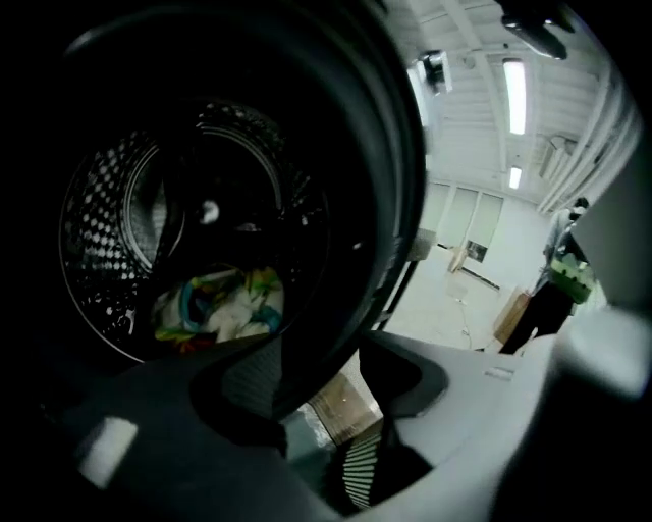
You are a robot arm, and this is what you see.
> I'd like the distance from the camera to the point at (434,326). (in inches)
51.5 inches
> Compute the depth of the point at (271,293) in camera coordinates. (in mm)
291 millimetres
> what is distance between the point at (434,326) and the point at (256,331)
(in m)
1.758 metres
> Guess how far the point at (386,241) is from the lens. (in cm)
17.4 centimetres
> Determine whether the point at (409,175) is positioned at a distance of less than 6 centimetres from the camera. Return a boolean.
false
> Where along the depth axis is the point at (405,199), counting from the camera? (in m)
0.158 metres
